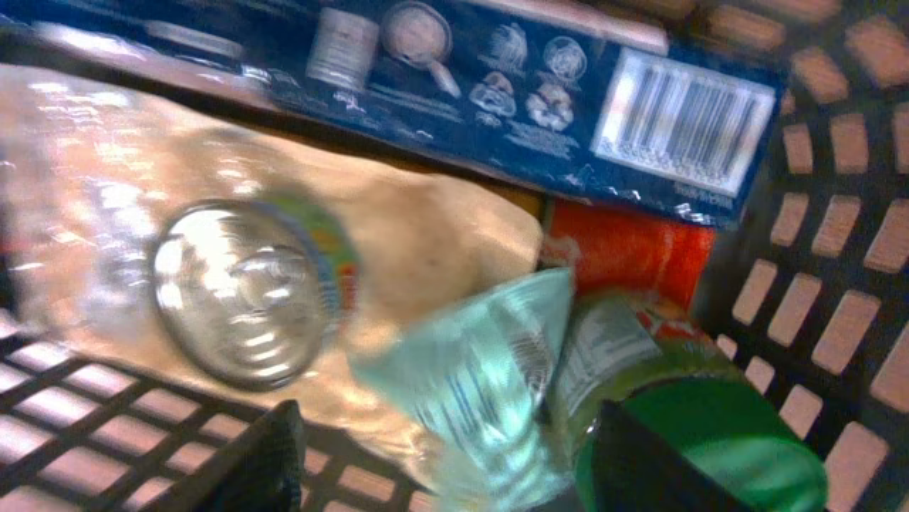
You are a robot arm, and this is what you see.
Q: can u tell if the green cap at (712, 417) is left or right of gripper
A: right
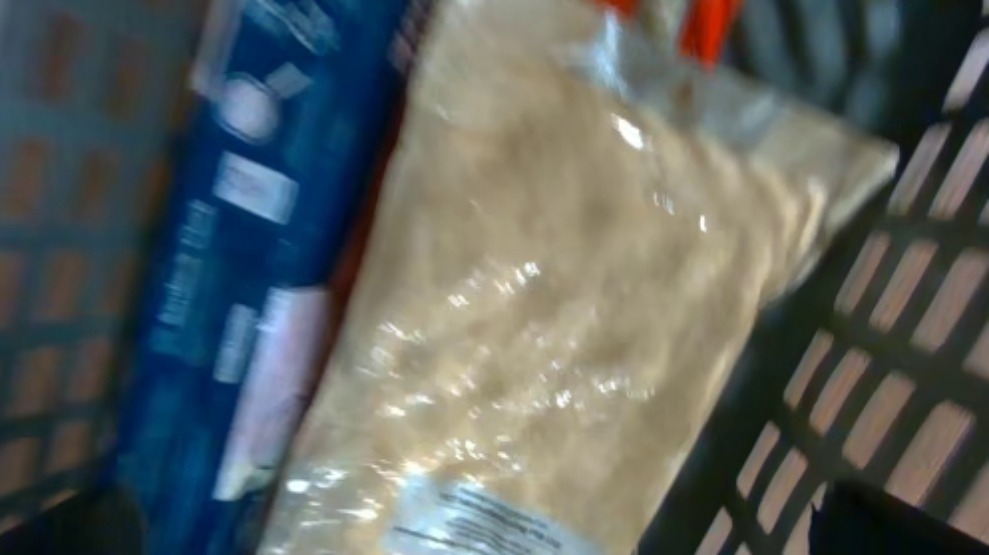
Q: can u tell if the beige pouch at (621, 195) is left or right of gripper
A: right
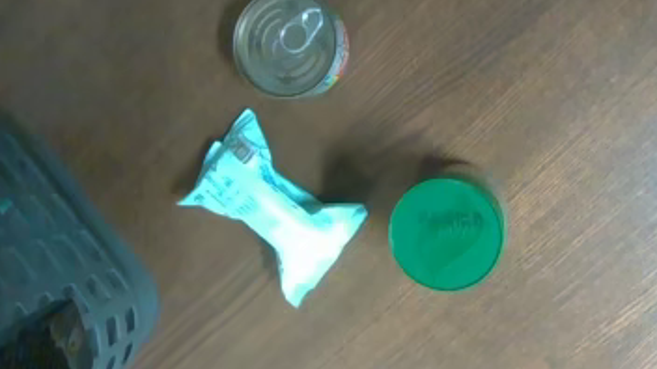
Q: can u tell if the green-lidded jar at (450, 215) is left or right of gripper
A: right
